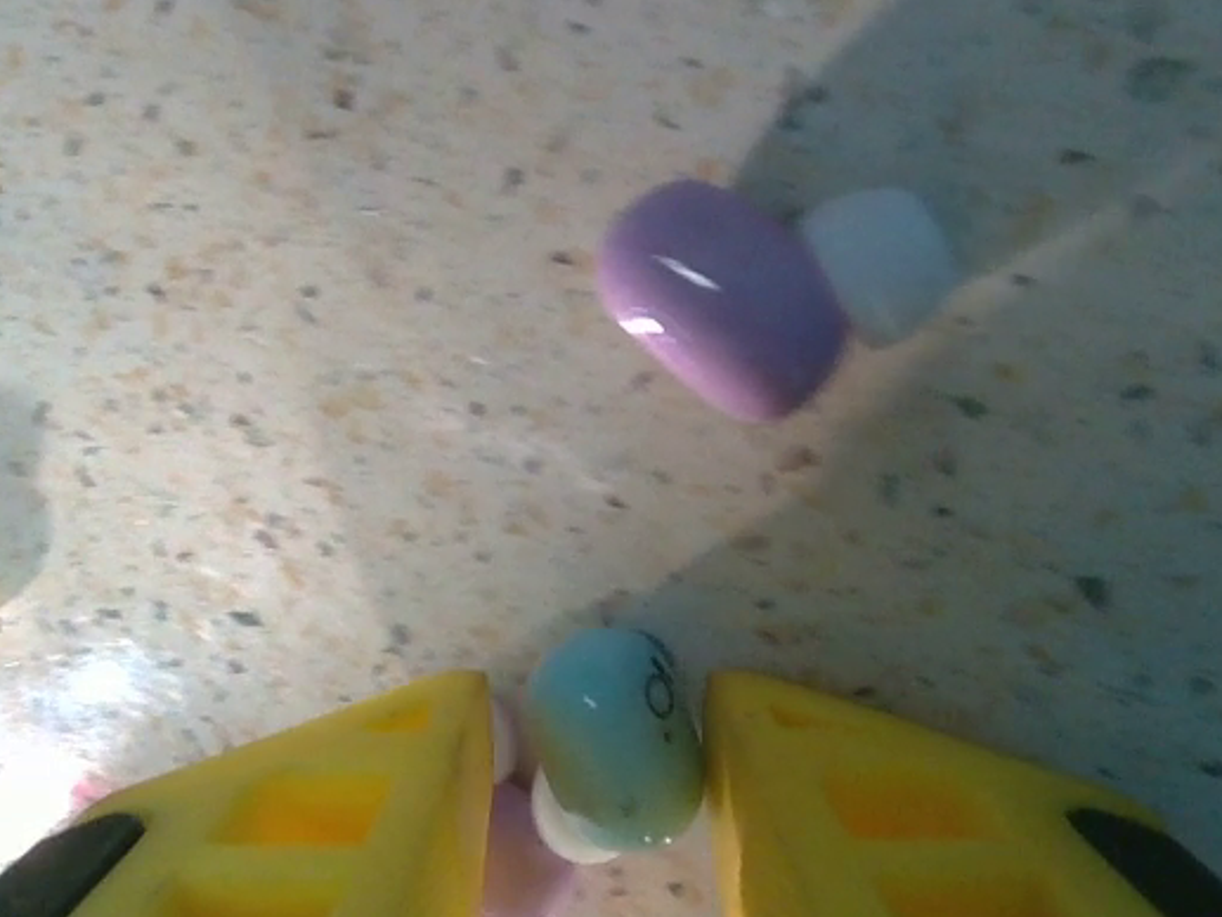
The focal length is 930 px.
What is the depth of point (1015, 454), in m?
0.075
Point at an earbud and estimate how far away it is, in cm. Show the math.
Pixel: (615, 736)
Edges: (601, 629), (625, 853)
Apparent size = √((625 - 601)² + (853 - 629)²) = 225 px
Actual size ≈ 2.1 cm
Distance = focal length × actual size / apparent size = 930 × 2.1 / 225 = 8.7 cm
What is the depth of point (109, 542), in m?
0.137
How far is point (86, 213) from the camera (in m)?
0.121
